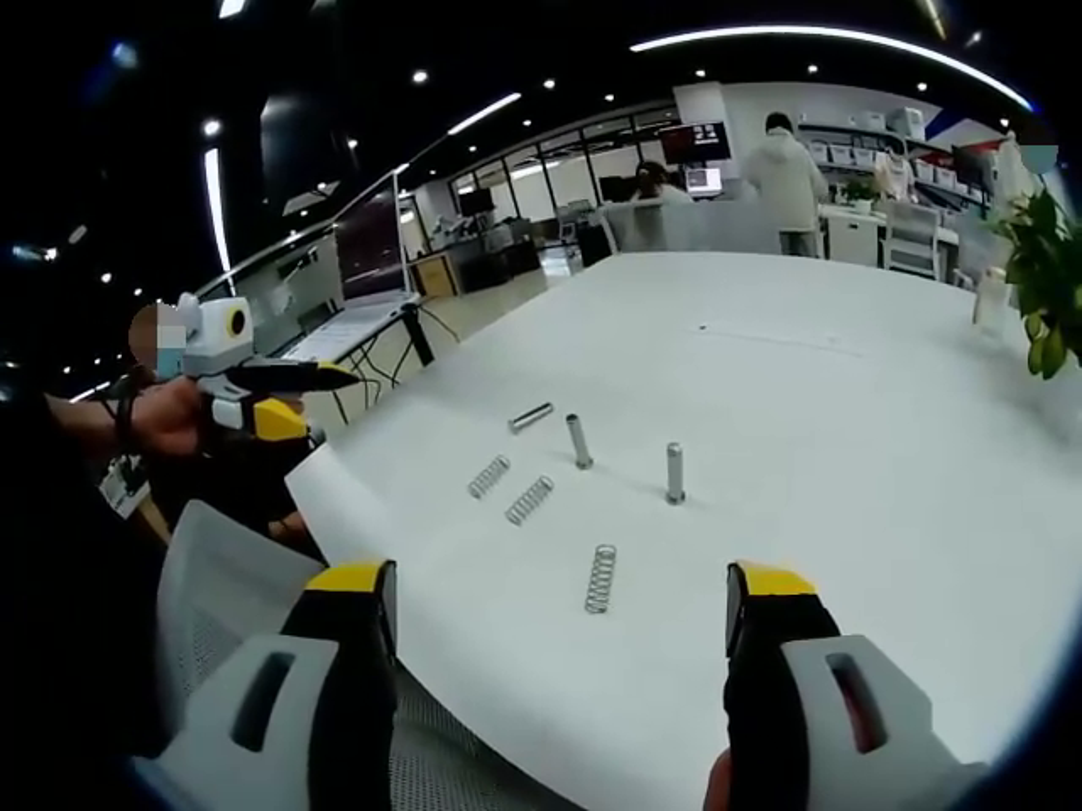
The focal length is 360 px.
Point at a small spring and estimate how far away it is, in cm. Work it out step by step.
Pixel: (486, 480)
Endpoints: (471, 495), (506, 460)
Apparent size = √((506 − 471)² + (495 − 460)²) = 49 px
Real size ≈ 5.4 cm
Distance from the camera = focal length × real size ÷ apparent size = 360 × 5.4 ÷ 49 = 39.7 cm
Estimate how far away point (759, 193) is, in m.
1.785
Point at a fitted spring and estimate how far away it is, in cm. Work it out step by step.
Pixel: (528, 502)
Endpoints: (509, 521), (550, 480)
Apparent size = √((550 − 509)² + (521 − 480)²) = 58 px
Real size ≈ 5.6 cm
Distance from the camera = focal length × real size ÷ apparent size = 360 × 5.6 ÷ 58 = 34.8 cm
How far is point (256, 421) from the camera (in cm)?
19.3
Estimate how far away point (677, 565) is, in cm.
23.6
